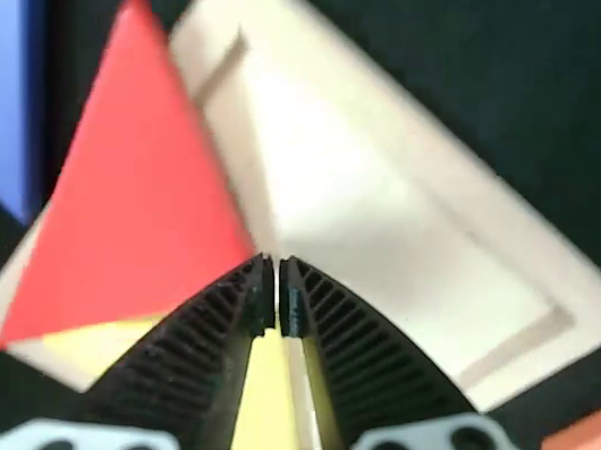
Prompt: For this image, determine the depth of the red triangle at <124, 200>. Use inches. Roughly is fine.
Response: ~5 in

Prompt: Which sits further from the lens, the surface at <101, 7> or the surface at <15, 353>?
Response: the surface at <15, 353>

Prompt: If I drew a straight line from the red triangle at <124, 200> to the surface at <440, 11>, how long would it be? Use inches. Roughly is fine.
Response: ~3 in

Prompt: What's the as-the-crow-flies distance from the surface at <101, 7> to the surface at <15, 353>? Use inches. Roughly is fine.
Response: ~4 in

Prompt: What's the depth to the surface at <304, 226>? Use inches. Roughly is fine.
Response: ~5 in

Prompt: Now determine: the surface at <440, 11> or the surface at <203, 240>, which is farther from the camera?
Response: the surface at <203, 240>

Prompt: Checking: how far is the surface at <211, 303> from my camera right now? Use inches. Roughly is fine.
Response: ~4 in

Prompt: the camera and the surface at <184, 175> less than 3 in apart?
Response: no

